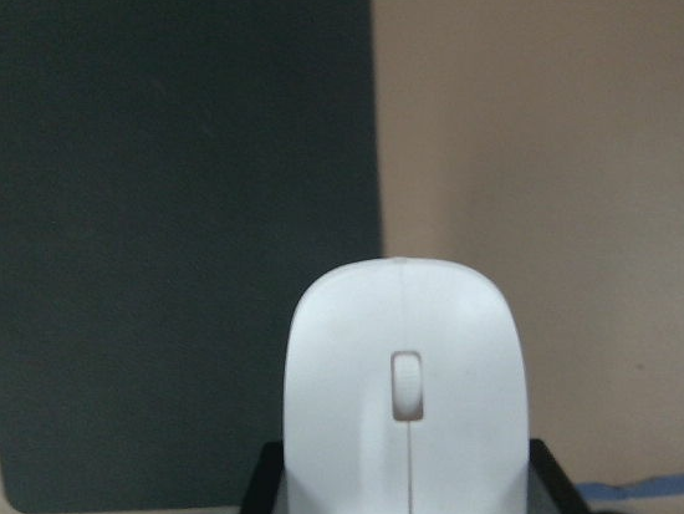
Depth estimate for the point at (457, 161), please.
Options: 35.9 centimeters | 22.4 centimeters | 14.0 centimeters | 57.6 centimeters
22.4 centimeters
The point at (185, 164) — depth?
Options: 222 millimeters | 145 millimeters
222 millimeters
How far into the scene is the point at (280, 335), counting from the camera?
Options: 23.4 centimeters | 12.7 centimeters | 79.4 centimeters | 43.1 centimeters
23.4 centimeters
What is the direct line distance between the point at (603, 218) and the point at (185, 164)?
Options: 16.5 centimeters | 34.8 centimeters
16.5 centimeters
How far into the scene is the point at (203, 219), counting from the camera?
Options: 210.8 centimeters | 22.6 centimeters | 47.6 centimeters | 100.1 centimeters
22.6 centimeters
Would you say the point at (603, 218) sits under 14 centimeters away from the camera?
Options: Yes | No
No
